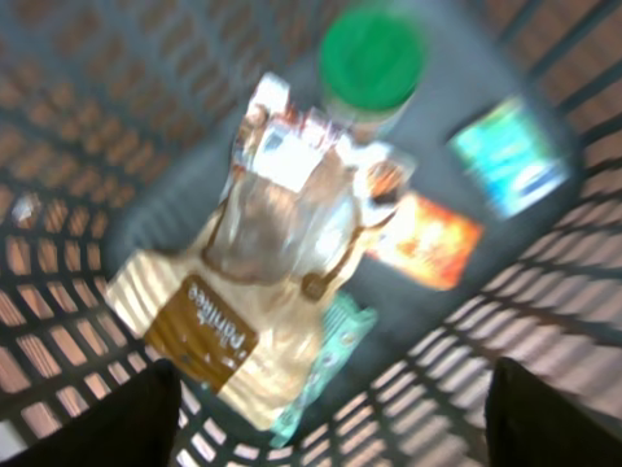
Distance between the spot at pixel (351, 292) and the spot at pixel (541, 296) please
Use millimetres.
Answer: 137
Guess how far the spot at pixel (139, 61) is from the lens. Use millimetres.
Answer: 229
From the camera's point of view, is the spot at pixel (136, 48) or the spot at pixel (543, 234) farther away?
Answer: spot at pixel (543, 234)
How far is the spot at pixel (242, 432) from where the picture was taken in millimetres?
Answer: 324
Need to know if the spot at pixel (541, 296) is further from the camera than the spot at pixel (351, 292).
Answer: No.
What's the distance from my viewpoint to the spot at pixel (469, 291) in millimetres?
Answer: 322
